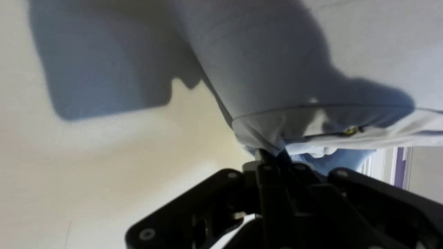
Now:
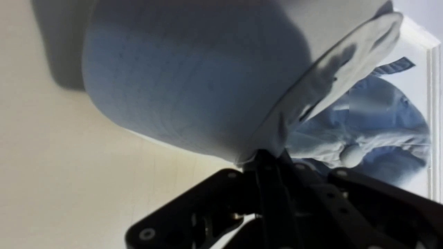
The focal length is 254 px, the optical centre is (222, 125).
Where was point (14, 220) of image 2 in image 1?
out of view
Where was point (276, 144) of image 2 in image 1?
on the gripper
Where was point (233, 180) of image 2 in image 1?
on the gripper
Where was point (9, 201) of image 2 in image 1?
out of view
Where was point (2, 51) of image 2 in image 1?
out of view
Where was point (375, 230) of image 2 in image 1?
on the gripper
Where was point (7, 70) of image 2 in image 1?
out of view
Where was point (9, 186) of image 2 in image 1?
out of view
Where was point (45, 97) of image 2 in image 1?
out of view
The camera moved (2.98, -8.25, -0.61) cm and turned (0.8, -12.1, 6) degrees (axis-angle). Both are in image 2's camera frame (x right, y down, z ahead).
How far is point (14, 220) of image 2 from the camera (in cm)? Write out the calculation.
Match in image 1: out of view, so can't triangulate
Depth ≈ 16.9 cm
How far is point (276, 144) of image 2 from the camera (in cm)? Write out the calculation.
Match in image 1: it moves with the camera, so can't triangulate
Depth ≈ 13.5 cm
